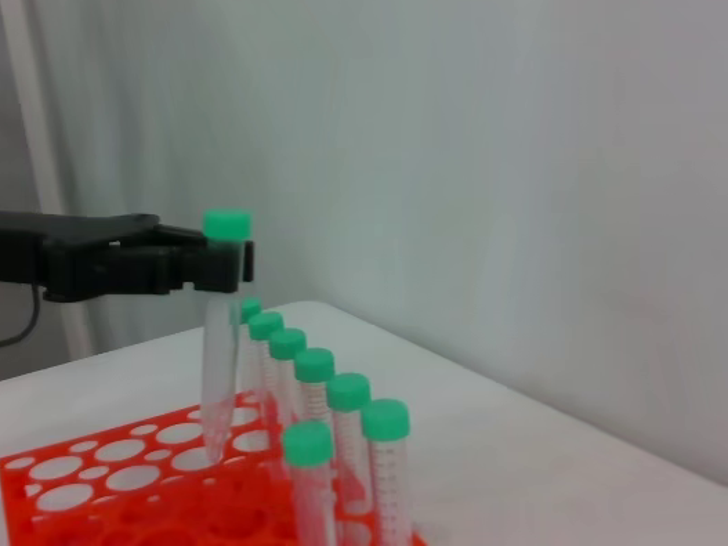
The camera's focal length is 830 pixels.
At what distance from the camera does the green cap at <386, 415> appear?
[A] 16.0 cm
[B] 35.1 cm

B

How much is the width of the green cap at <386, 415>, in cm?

2.0 cm

